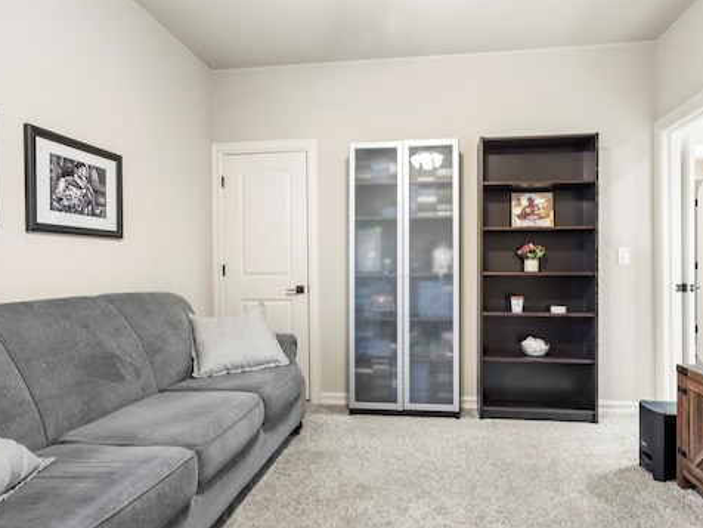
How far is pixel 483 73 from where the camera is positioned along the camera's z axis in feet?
11.1

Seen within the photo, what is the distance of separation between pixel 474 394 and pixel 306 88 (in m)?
2.78

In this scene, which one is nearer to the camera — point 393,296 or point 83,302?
point 83,302

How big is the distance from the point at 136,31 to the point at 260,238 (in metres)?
1.58

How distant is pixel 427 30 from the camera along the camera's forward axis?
10.1ft

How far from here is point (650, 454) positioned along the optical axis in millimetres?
2146

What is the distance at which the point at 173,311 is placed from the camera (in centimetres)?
268

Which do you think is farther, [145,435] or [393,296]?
[393,296]

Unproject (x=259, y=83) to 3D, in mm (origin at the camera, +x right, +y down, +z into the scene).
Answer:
(-736, -1462, 3739)

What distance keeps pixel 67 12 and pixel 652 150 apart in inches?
146

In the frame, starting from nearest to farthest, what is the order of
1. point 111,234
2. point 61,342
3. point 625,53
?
point 61,342 < point 111,234 < point 625,53

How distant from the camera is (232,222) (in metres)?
3.75

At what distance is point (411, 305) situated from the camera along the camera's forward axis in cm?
329

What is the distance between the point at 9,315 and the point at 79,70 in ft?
4.54

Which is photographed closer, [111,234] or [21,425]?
[21,425]

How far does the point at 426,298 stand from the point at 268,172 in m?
1.64

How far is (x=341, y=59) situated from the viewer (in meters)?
3.57

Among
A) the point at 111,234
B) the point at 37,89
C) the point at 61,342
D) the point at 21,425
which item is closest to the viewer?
the point at 21,425

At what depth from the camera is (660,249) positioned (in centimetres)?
301

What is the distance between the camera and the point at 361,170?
3.39 metres

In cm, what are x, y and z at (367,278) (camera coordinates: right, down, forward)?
(13, 12, 337)

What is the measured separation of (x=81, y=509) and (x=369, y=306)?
2.39m

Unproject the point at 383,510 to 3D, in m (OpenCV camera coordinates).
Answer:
(0.14, 1.09, 1.91)
